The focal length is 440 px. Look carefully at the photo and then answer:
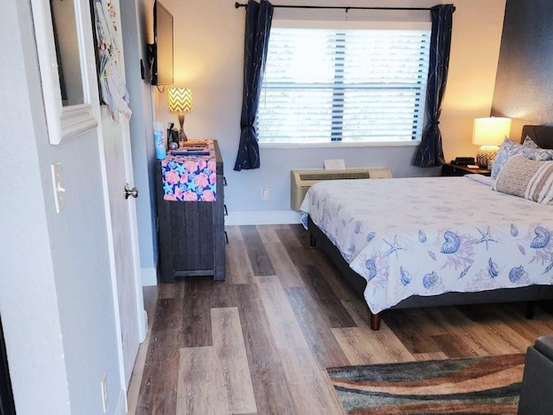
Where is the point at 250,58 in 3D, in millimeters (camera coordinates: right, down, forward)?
(-248, -1415, 4202)

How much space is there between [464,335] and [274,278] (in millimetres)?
1396

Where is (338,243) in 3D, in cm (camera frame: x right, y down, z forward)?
(44, 26, 316)

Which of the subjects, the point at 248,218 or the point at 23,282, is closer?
the point at 23,282

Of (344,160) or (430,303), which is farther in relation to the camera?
(344,160)

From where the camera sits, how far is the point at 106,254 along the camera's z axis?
1.73 meters

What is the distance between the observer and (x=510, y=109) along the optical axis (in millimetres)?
4537

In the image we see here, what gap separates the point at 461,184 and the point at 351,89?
1528mm

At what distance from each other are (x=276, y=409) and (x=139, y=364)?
794 millimetres

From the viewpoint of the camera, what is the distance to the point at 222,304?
3.00 m

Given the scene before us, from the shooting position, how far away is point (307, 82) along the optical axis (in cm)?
453

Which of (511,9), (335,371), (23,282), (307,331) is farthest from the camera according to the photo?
(511,9)

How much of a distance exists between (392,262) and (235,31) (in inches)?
111

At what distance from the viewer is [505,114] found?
4.62 metres

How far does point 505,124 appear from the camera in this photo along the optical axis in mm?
4415

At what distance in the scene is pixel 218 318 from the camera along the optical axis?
2.81 m

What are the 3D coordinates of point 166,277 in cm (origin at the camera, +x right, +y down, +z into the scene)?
(-83, 53, 332)

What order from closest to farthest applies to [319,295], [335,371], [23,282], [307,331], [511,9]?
[23,282], [335,371], [307,331], [319,295], [511,9]

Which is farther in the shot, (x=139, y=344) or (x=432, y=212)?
(x=432, y=212)

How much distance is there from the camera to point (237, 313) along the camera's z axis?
113 inches

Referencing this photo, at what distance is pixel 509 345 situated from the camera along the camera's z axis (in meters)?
2.57

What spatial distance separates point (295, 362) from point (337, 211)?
1.23 meters

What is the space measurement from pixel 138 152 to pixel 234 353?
1468 millimetres
